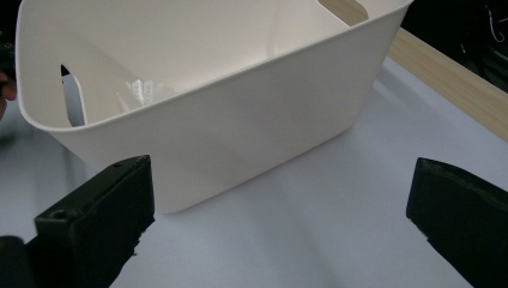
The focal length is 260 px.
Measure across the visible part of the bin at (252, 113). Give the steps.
Physical size ≈ 25.1 cm
Edges: (19, 106), (362, 106)
Apparent size = 362 − 19 = 343 px
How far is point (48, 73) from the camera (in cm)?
17.7
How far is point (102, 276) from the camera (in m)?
0.064
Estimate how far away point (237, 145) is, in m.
0.194
